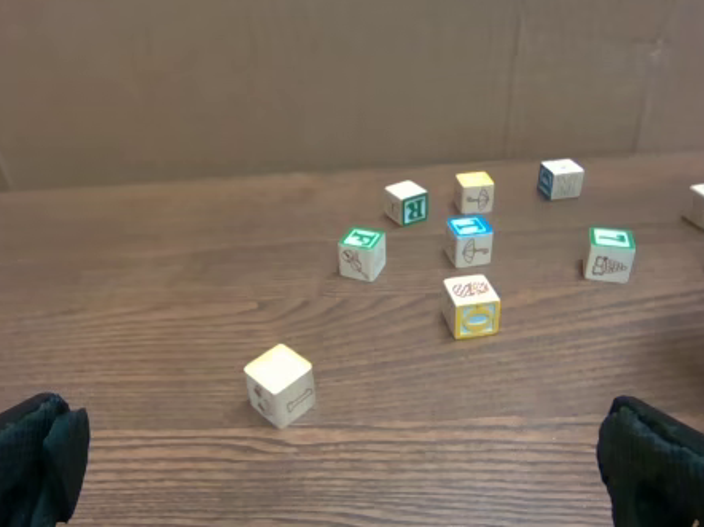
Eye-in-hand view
Distance (the green-faced cube located at (612, 241), the cream cube located at (279, 373)): 11 in
the cream cube located at (279, 373) observed depth: 12 in
